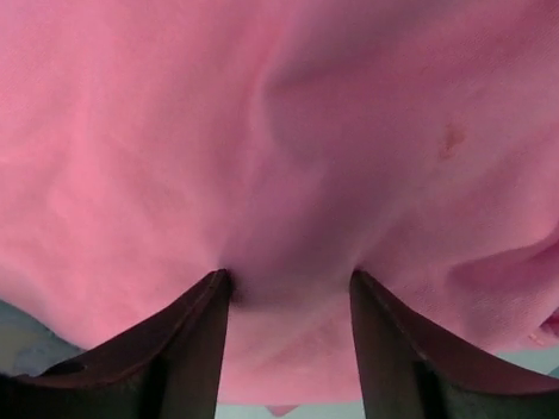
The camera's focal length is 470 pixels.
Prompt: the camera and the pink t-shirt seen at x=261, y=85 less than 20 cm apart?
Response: yes

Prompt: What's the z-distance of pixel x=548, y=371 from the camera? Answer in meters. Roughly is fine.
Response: Roughly 0.23 m.

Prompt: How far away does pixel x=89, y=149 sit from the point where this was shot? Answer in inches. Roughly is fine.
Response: 5 in from the camera.

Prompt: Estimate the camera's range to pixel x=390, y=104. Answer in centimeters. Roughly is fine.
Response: The depth is 12 cm.

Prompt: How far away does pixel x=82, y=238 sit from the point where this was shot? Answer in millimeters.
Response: 153 mm or so.

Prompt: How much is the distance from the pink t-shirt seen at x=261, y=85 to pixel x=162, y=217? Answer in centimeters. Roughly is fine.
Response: The distance is about 5 cm.

